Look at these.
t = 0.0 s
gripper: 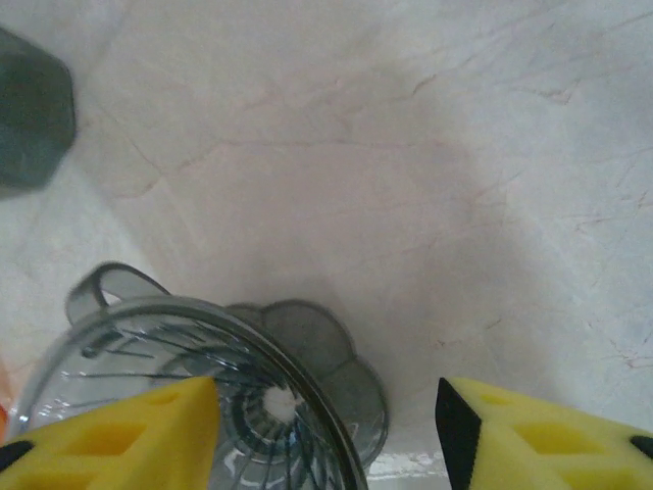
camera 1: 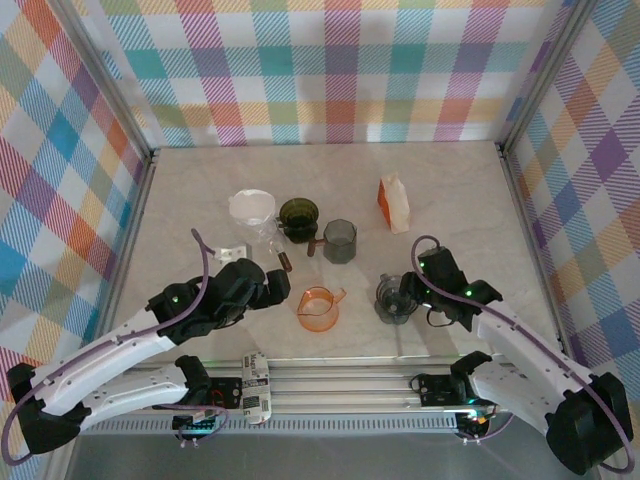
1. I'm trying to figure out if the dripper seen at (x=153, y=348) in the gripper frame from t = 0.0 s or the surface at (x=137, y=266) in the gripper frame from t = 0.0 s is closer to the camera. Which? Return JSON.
{"answer": "dripper seen at (x=153, y=348) in the gripper frame from t = 0.0 s"}
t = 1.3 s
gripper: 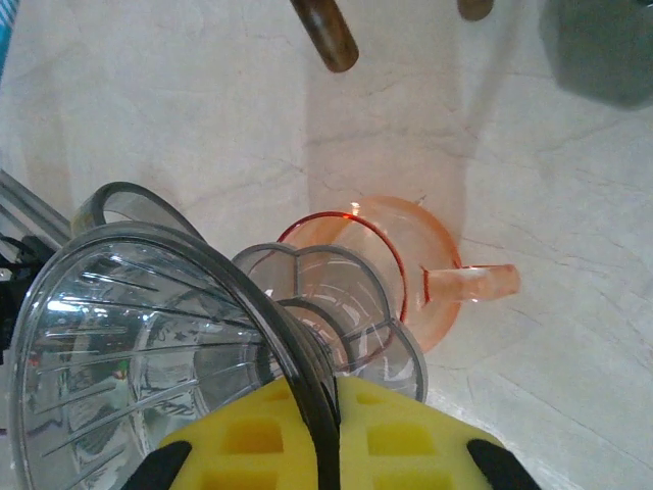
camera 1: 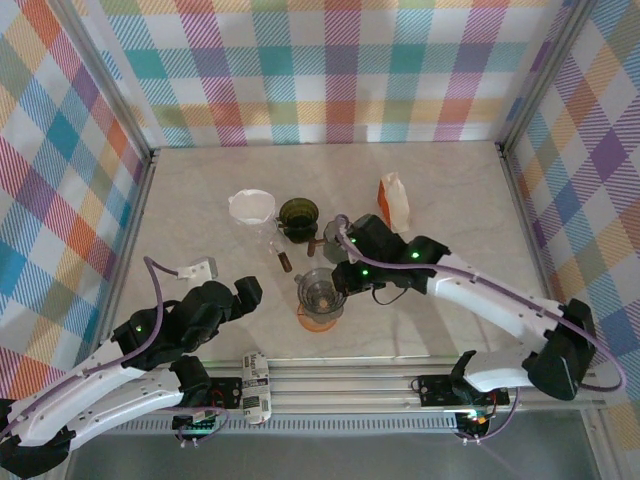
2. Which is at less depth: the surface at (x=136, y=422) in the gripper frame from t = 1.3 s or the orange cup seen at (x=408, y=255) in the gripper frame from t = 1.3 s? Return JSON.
{"answer": "surface at (x=136, y=422) in the gripper frame from t = 1.3 s"}
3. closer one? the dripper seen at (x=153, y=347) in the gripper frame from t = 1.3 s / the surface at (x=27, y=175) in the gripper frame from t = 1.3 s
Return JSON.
{"answer": "dripper seen at (x=153, y=347) in the gripper frame from t = 1.3 s"}
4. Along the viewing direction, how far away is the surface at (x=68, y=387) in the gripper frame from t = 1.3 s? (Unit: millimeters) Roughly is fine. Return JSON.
{"answer_mm": 126}
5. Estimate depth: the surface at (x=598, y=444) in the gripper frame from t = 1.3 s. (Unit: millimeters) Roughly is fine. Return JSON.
{"answer_mm": 213}
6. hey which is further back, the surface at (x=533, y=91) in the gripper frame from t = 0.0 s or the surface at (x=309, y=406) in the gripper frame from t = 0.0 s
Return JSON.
{"answer": "surface at (x=533, y=91) in the gripper frame from t = 0.0 s"}
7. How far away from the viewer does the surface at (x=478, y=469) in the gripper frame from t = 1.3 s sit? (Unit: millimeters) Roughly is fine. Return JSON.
{"answer_mm": 56}
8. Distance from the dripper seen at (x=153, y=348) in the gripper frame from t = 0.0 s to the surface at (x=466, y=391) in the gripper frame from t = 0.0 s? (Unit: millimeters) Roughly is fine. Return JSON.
{"answer_mm": 92}
